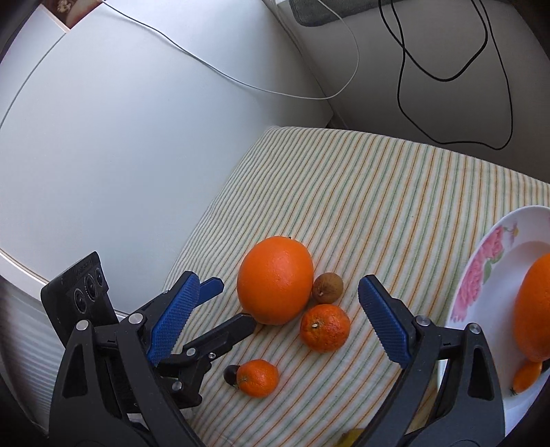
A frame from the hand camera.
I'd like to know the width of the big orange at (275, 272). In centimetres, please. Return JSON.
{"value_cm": 5.8}
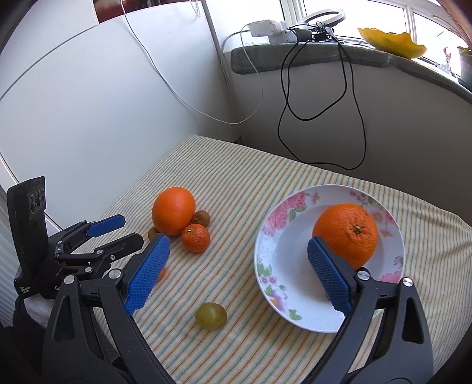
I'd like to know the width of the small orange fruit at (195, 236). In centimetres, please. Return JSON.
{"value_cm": 3.8}
